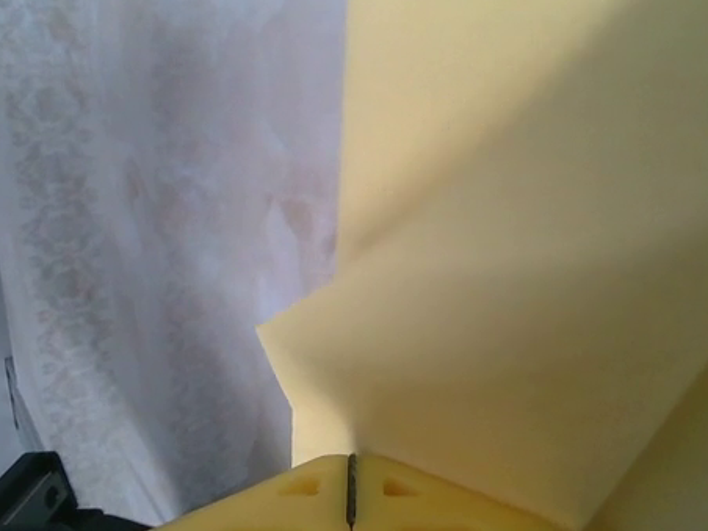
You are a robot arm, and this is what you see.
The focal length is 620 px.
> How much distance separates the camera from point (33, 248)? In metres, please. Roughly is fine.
About 0.36 metres.
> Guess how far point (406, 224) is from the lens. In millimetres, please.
Approximately 88 millimetres.
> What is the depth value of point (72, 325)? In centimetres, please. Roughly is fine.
30 centimetres, roughly.
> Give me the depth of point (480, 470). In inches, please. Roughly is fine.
3 inches or so.
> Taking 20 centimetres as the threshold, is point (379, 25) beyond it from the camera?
no
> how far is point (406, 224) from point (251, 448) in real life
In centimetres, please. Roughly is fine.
Roughly 9 centimetres.
